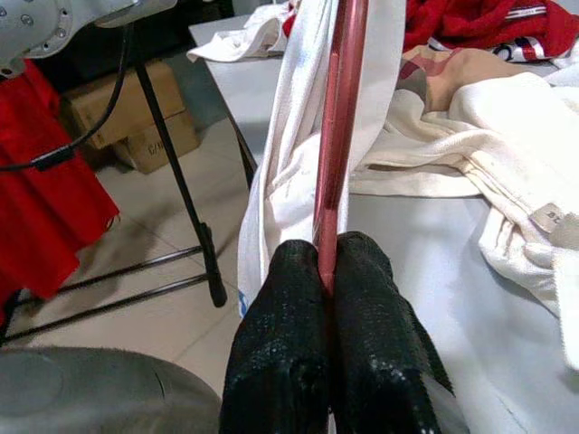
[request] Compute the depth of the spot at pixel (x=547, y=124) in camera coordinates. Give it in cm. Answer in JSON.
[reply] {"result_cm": 22.6}
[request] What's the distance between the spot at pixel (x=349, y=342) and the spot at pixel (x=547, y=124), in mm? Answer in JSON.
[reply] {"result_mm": 236}
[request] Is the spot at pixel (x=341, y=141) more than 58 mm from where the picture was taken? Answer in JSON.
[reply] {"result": true}
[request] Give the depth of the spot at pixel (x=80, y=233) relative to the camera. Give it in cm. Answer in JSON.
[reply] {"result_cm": 101.2}
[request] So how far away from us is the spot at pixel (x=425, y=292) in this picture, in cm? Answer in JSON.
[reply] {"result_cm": 17.1}
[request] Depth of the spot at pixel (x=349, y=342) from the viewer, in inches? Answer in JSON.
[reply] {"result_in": 2.4}
